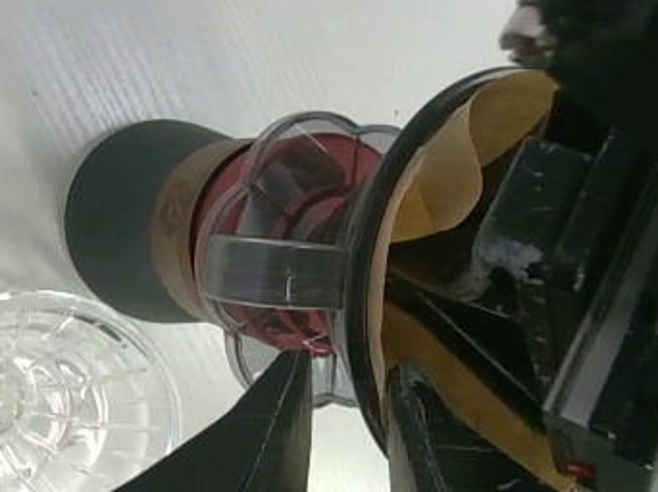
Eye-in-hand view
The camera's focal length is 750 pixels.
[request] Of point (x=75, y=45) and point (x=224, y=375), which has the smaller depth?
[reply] point (x=75, y=45)
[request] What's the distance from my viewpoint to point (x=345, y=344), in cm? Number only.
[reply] 15.1
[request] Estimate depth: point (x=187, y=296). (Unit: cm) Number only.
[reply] 25.8
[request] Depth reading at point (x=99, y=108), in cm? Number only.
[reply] 32.2
